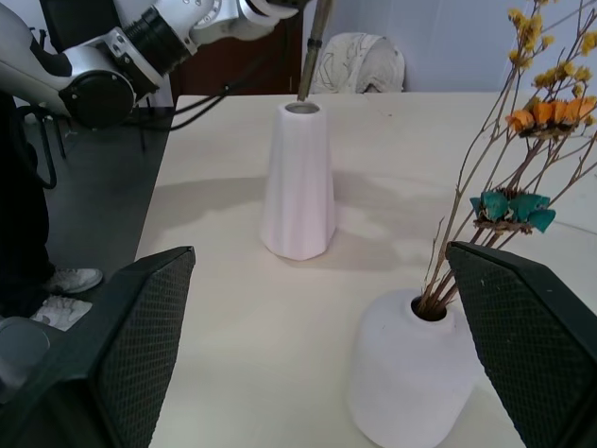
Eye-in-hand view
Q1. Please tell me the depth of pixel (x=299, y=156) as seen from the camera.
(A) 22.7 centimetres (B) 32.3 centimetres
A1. (B) 32.3 centimetres

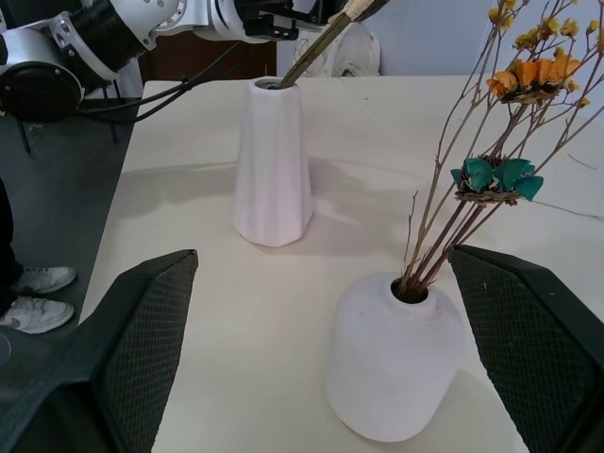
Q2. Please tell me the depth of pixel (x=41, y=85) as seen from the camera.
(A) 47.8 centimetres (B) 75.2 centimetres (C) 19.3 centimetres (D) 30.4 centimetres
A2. (D) 30.4 centimetres

